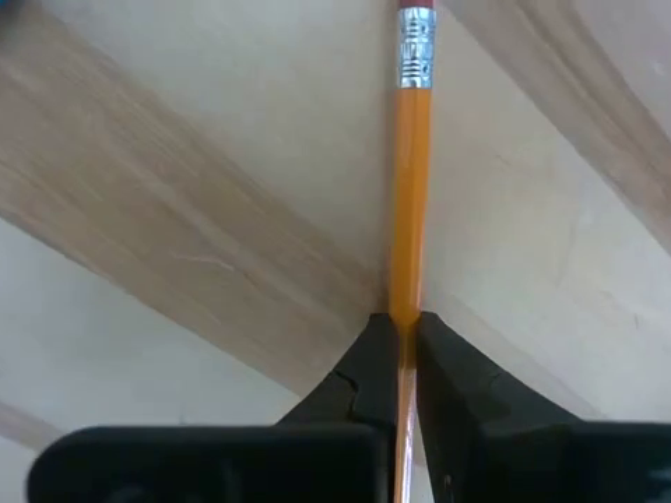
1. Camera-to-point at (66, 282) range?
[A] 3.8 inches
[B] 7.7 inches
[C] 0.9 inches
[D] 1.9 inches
A
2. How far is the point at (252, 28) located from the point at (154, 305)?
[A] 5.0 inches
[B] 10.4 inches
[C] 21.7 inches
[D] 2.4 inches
D
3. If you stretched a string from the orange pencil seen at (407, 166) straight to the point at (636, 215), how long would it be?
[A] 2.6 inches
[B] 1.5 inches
A
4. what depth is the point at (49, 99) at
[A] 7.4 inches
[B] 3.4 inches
B
